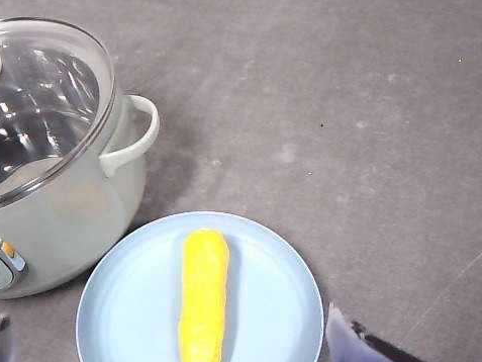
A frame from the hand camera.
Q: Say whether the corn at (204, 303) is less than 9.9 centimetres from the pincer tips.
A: no
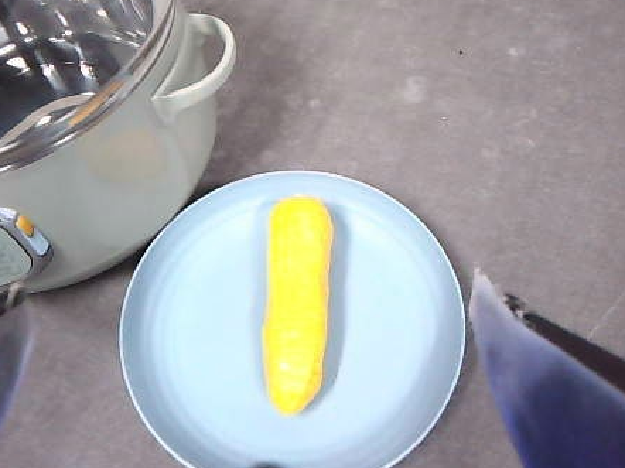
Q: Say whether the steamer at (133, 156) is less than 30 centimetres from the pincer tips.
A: yes
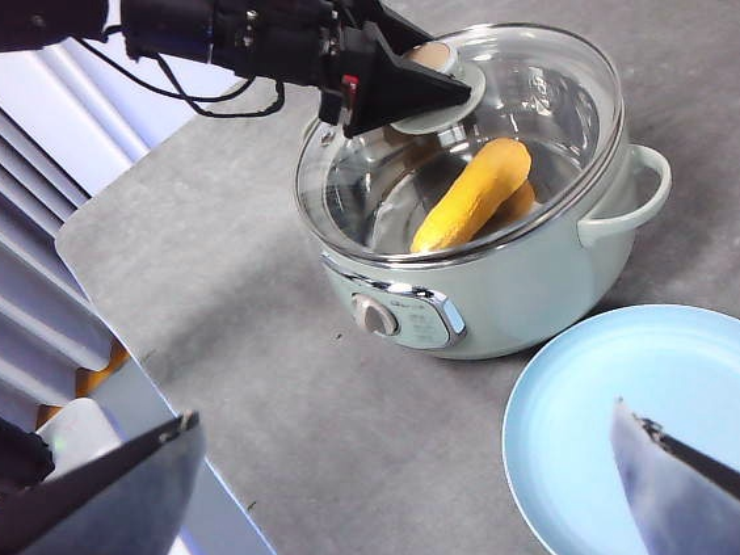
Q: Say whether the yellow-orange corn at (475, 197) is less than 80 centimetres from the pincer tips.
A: yes
